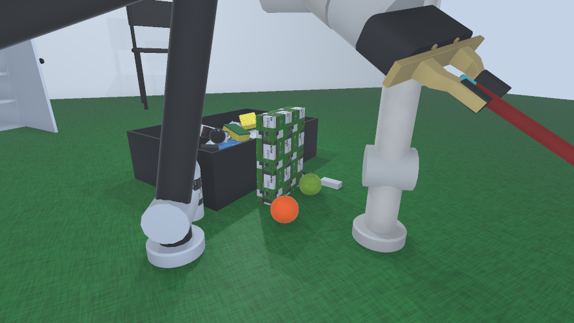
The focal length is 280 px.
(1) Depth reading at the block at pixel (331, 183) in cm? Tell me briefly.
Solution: 94.7 cm or so.
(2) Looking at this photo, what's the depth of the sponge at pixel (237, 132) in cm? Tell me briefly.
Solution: I'd estimate 108.7 cm.
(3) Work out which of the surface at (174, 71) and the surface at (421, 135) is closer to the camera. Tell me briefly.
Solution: The surface at (174, 71) is nearer.
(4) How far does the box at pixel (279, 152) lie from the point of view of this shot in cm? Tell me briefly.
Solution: Close to 79.7 cm.
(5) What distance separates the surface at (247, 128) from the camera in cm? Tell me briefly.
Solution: Close to 118.1 cm.
